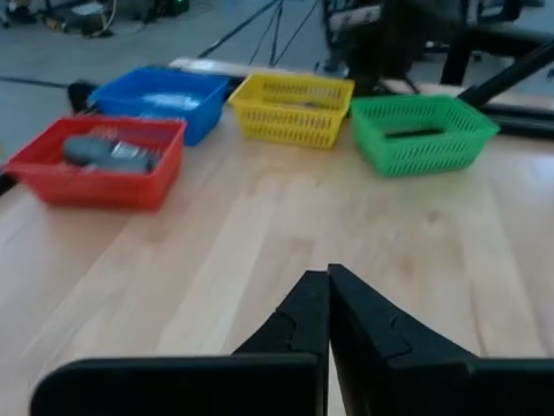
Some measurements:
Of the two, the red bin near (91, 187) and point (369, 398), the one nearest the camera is point (369, 398).
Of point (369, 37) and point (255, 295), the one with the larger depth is point (369, 37).
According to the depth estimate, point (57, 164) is 0.422 m from the camera.
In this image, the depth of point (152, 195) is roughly 0.375 m.
